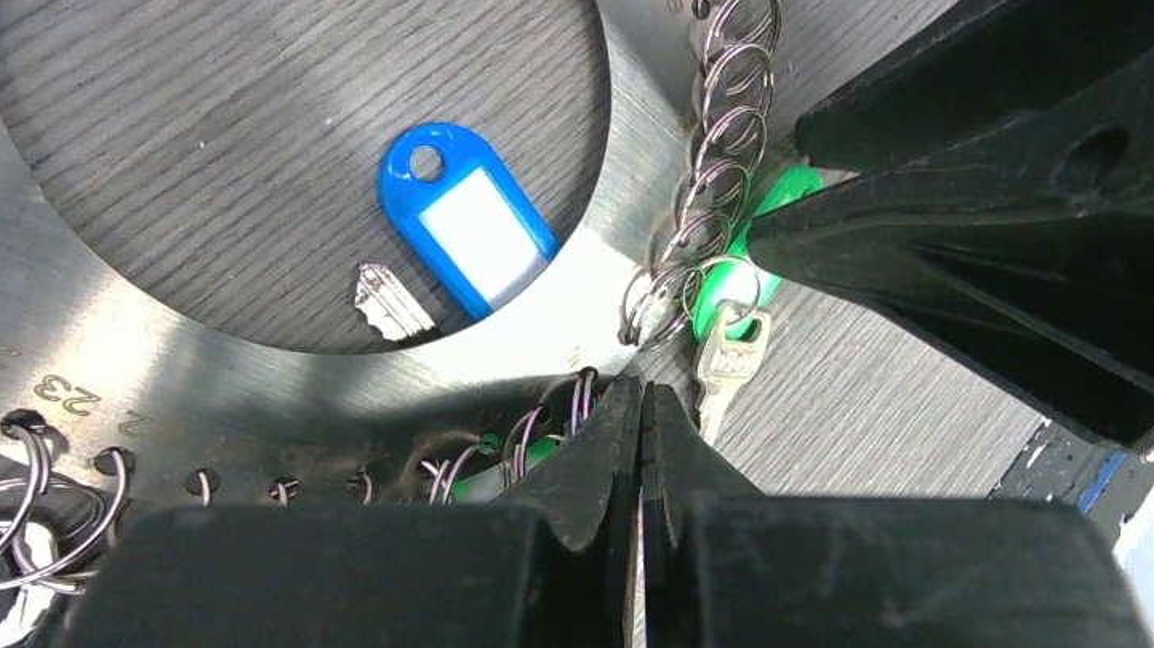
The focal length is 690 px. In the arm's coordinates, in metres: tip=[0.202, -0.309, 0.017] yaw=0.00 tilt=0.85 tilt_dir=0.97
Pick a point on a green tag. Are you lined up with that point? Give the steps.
Green tag: pixel (732, 282)
Spot straight below the gripper: (638, 392)
Offset right in the picture ≈ 0.018 m
Offset up in the picture ≈ 0.024 m
Picture right, in the arm's axes = (cos(yaw), sin(yaw)) = (cos(0.00), sin(0.00)) = (1.000, 0.000)
Picture up, in the arm's axes = (-sin(yaw), cos(yaw)) = (0.000, 1.000)
Move = offset right × picture right + offset up × picture up = 0.018 × (1.000, 0.000) + 0.024 × (0.000, 1.000) = (0.018, 0.024) m
Goal = tip + move = (0.202, -0.309) + (0.018, 0.024) = (0.220, -0.285) m
Distance to move = √(0.018² + 0.024²) = 0.030 m
Lined up (within 0.02 m)? 0.030 ≥ 0.02, so no
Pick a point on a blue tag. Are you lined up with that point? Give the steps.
Blue tag: pixel (463, 216)
Spot straight below the gripper: (638, 392)
Offset right in the picture ≈ -0.038 m
Offset up in the picture ≈ 0.039 m
Picture right, in the arm's axes = (cos(yaw), sin(yaw)) = (cos(0.00), sin(0.00)) = (1.000, 0.000)
Picture up, in the arm's axes = (-sin(yaw), cos(yaw)) = (0.000, 1.000)
Move = offset right × picture right + offset up × picture up = -0.038 × (1.000, 0.000) + 0.039 × (0.000, 1.000) = (-0.038, 0.039) m
Goal = tip + move = (0.202, -0.309) + (-0.038, 0.039) = (0.164, -0.270) m
Distance to move = √((-0.038)² + 0.039²) = 0.054 m
Lined up (within 0.02 m)? 0.054 ≥ 0.02, so no
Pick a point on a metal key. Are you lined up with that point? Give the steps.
Metal key: pixel (727, 357)
Spot straight below the gripper: (638, 392)
Offset right in the picture ≈ 0.018 m
Offset up in the picture ≈ 0.007 m
Picture right, in the arm's axes = (cos(yaw), sin(yaw)) = (cos(0.00), sin(0.00)) = (1.000, 0.000)
Picture up, in the arm's axes = (-sin(yaw), cos(yaw)) = (0.000, 1.000)
Move = offset right × picture right + offset up × picture up = 0.018 × (1.000, 0.000) + 0.007 × (0.000, 1.000) = (0.018, 0.007) m
Goal = tip + move = (0.202, -0.309) + (0.018, 0.007) = (0.220, -0.302) m
Distance to move = √(0.018² + 0.007²) = 0.019 m
Lined up (within 0.02 m)? 0.019 < 0.02, so yes
